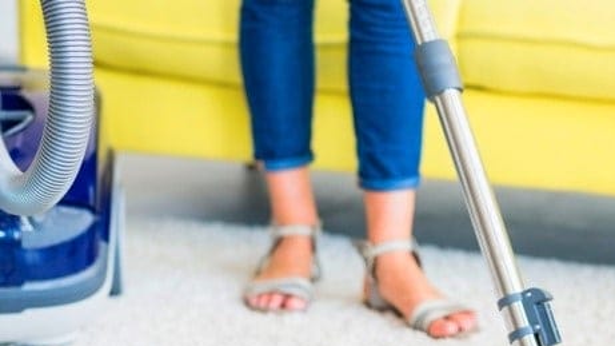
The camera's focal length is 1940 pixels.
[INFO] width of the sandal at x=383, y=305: 0.09 meters
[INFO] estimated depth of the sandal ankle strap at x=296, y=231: 3.00 meters
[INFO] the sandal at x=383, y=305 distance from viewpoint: 2.89 meters
